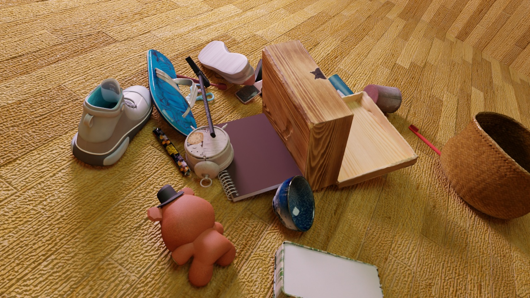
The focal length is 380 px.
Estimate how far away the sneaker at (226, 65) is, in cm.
109.4
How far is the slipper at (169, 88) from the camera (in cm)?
90.4
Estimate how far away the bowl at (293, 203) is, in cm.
78.2
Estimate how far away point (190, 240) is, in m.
0.597
